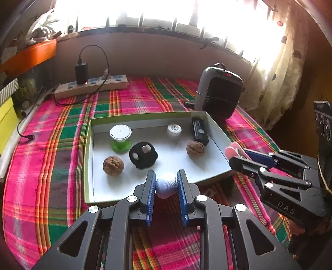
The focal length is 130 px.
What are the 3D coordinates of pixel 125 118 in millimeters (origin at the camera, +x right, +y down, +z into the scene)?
(-73, -40, 218)

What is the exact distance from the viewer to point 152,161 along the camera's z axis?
19.0 centimetres

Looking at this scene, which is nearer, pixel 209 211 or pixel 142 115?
pixel 209 211

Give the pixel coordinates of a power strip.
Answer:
[91,86]

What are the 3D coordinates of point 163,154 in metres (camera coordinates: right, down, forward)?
(-0.004, 0.021, 0.215)

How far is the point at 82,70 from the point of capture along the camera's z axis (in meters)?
0.286

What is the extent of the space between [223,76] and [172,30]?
0.356 meters

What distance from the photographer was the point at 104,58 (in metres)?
0.392

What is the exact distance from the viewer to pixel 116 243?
39 mm

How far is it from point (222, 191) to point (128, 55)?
1.792ft

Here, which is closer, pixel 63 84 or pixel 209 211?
pixel 209 211

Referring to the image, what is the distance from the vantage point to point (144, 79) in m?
0.462

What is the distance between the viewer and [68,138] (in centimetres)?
19.6

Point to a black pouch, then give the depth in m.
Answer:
(143,155), 0.185 m

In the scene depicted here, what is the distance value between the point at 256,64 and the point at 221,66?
0.545 meters

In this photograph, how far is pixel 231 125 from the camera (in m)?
0.329

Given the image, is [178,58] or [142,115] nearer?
[142,115]

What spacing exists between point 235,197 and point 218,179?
4.6 cm

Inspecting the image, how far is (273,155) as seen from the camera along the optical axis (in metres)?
0.128

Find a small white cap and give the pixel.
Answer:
[173,130]

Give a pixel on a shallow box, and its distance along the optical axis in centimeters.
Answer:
(88,158), 15.5 centimeters

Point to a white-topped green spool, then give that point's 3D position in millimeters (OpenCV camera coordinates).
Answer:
(120, 137), at (-66, -6, 181)

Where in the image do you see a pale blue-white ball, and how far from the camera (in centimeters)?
(166,186), 10.4 centimeters
